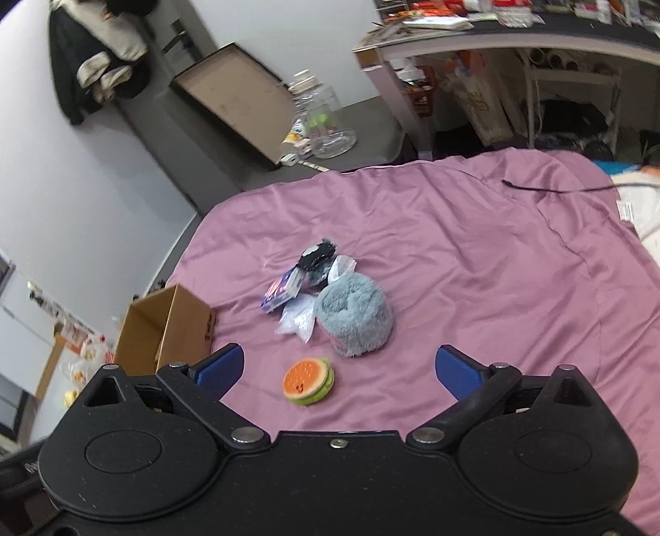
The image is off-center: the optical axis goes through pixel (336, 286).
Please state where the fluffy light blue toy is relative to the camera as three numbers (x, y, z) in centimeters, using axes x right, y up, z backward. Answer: [1.3, -3.9, -32.4]
